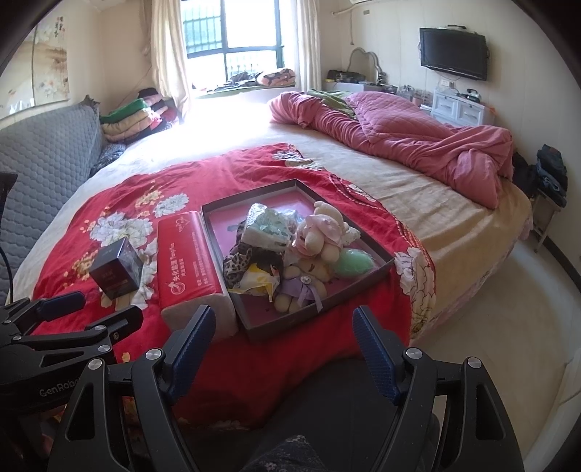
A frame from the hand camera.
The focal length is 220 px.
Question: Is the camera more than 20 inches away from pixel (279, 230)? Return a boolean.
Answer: False

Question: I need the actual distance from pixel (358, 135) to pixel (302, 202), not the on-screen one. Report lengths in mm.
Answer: Roughly 484 millimeters in a straight line.

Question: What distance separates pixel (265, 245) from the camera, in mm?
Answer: Close to 257 millimeters.

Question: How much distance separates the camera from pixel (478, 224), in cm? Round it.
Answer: It's 40 centimeters away.

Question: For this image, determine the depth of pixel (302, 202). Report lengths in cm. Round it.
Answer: I'd estimate 47 centimeters.

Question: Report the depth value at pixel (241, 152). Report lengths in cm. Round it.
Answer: That's 75 centimeters.

